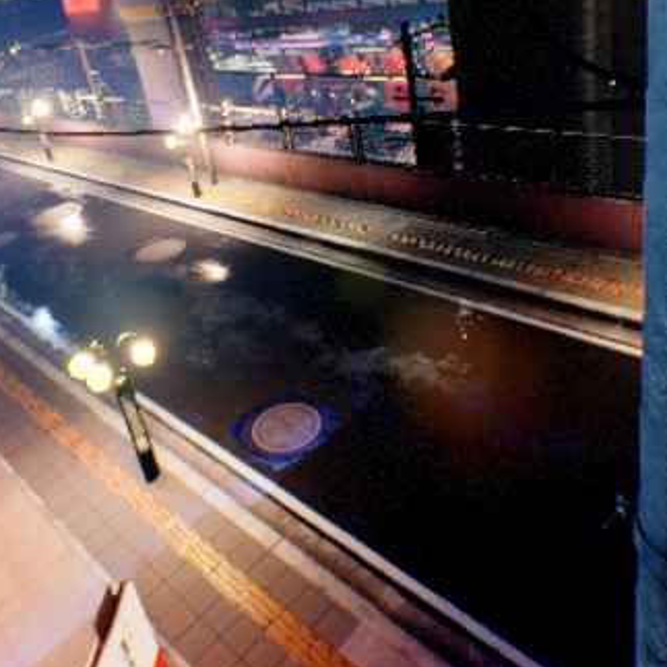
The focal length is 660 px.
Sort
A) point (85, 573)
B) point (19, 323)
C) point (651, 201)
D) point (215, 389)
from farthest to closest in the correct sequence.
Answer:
point (19, 323), point (215, 389), point (85, 573), point (651, 201)

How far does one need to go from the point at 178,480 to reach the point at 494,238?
803 cm

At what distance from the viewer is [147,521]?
8.89 m

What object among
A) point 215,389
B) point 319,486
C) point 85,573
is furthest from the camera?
point 215,389

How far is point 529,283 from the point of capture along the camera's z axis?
12.2 meters

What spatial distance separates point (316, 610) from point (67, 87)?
2078 inches

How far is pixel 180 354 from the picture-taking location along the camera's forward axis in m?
12.4

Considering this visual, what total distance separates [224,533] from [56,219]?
1446 centimetres

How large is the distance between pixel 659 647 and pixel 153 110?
83.4ft

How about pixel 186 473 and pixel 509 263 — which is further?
pixel 509 263

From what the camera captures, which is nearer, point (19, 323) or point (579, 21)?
point (579, 21)

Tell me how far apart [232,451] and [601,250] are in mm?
7738

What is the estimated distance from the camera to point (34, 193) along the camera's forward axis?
2237cm

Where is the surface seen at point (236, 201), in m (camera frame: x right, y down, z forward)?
(-2.73, -3.74, 17.90)

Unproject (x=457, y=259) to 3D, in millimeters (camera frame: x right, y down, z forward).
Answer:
(2427, -1565, 13308)

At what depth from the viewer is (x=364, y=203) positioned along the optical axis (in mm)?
16286

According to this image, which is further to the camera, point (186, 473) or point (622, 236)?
point (622, 236)

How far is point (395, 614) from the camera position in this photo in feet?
25.1

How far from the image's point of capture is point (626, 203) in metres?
12.0

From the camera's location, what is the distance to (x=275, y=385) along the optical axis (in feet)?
36.7

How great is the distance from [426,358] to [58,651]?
646 centimetres

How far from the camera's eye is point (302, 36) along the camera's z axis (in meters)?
36.0

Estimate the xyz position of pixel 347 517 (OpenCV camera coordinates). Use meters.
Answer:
(0.14, 2.18, 8.79)
